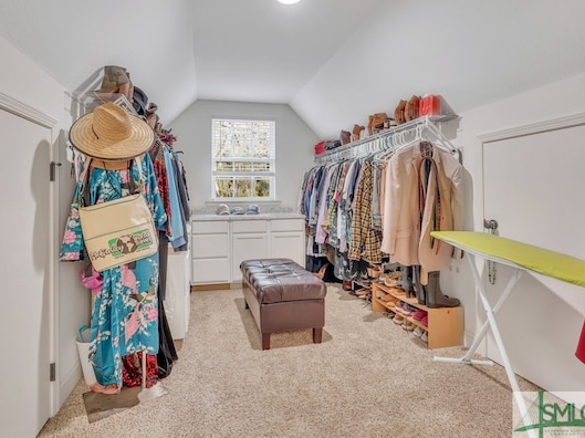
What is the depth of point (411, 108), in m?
2.562
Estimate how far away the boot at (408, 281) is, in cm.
256.4
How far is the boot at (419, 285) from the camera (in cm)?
246.0
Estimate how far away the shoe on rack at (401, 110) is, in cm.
271.9
